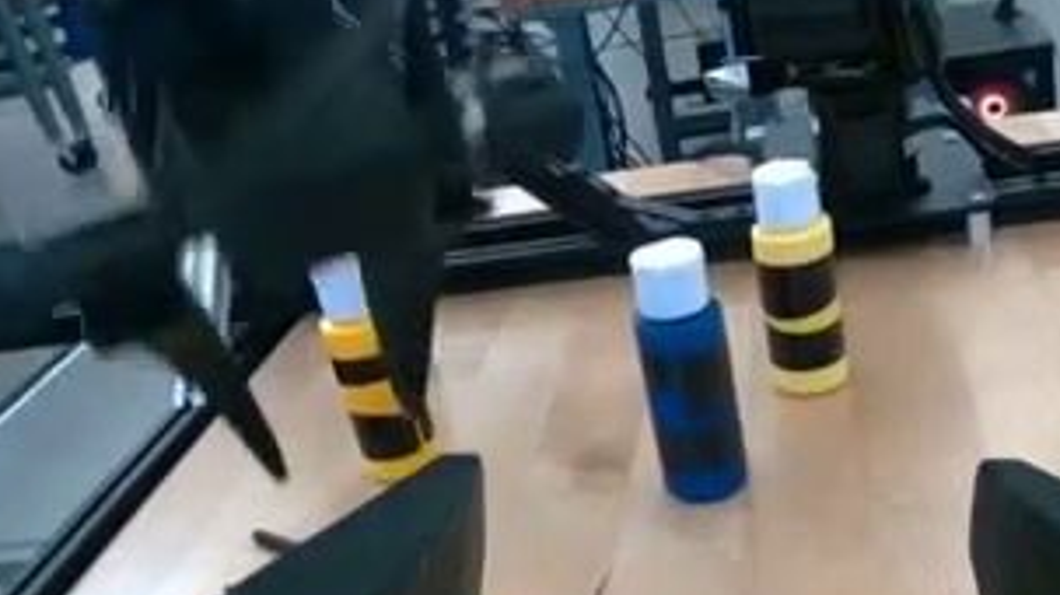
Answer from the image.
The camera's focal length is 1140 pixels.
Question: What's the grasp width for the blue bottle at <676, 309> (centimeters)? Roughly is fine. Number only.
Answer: 3

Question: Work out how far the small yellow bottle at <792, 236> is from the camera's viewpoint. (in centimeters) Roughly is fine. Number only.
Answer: 47

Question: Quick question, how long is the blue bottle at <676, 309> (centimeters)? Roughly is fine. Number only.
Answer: 10

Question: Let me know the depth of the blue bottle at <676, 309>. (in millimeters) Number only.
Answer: 409

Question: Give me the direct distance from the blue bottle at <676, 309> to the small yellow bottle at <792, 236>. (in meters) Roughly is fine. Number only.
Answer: 0.08

